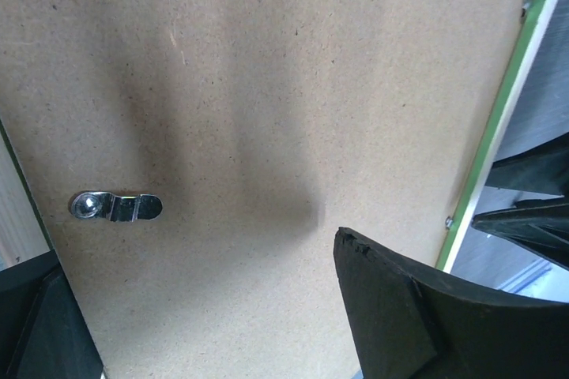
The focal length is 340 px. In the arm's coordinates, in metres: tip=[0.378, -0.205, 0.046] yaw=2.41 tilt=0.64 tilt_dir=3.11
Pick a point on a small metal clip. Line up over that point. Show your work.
Small metal clip: at (93, 204)
Spot straight below the gripper: (223, 223)
Gap right in the picture ≈ -0.052 m
Gap up in the picture ≈ 0.028 m
Picture right, in the arm's axes = (cos(yaw), sin(yaw)) = (cos(2.41), sin(2.41)) = (-0.744, 0.668)
Picture up, in the arm's axes = (-sin(yaw), cos(yaw)) = (-0.668, -0.744)
Move = gap right * picture right + gap up * picture up = -0.052 * (-0.744, 0.668) + 0.028 * (-0.668, -0.744) = (0.020, -0.056) m
New position = tip + move = (0.378, -0.205) + (0.020, -0.056) = (0.398, -0.261) m
Length of the move = sqrt(0.020^2 + (-0.056)^2) = 0.059 m
Already lined up (within 0.02 m)? 0.059 >= 0.02, so no
